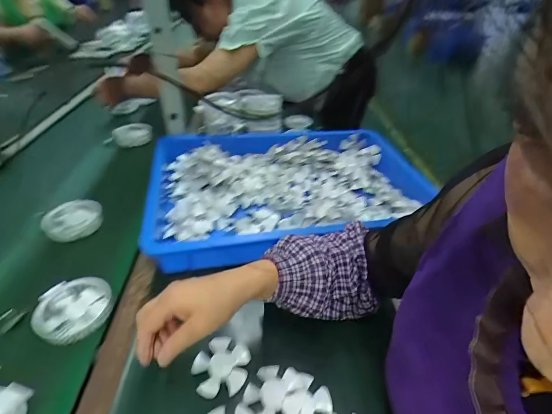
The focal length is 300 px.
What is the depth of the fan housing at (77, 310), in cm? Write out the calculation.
Edge pixels: (33, 311), (112, 310)
True span ≈ 11.4 cm
Apparent span = √((112 - 33)² + (311 - 310)²) = 79 px
Depth = focal length · true span / apparent span = 300 · 11.4 / 79 = 43.3 cm
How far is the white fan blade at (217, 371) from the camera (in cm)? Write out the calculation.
Edge pixels: (214, 337), (214, 397)
True span ≈ 7.8 cm
Apparent span = 397 - 337 = 60 px
Depth = focal length · true span / apparent span = 300 · 7.8 / 60 = 39.0 cm
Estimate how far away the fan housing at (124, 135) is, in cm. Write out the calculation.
Edge pixels: (103, 141), (152, 138)
True span ≈ 14.0 cm
Apparent span = √((152 - 103)² + (141 - 138)²) = 49 px
Depth = focal length · true span / apparent span = 300 · 14.0 / 49 = 85.7 cm
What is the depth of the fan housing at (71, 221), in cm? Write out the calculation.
Edge pixels: (40, 228), (102, 209)
True span ≈ 12.5 cm
Apparent span = √((102 - 40)² + (228 - 209)²) = 65 px
Depth = focal length · true span / apparent span = 300 · 12.5 / 65 = 57.7 cm
